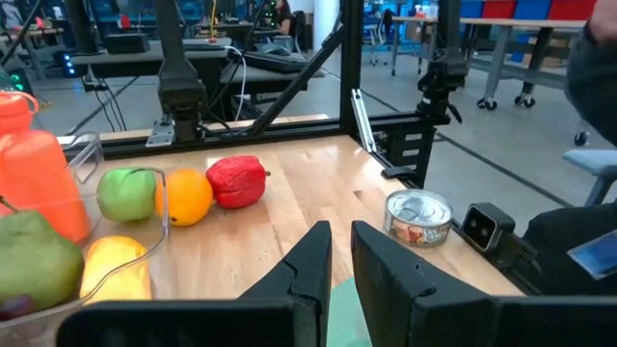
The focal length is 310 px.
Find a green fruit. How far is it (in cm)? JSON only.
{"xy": [35, 260], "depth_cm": 28.1}
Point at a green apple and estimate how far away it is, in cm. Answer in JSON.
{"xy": [126, 193], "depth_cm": 39.3}
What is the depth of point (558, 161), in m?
2.640
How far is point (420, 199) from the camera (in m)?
0.430
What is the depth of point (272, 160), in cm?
62.2
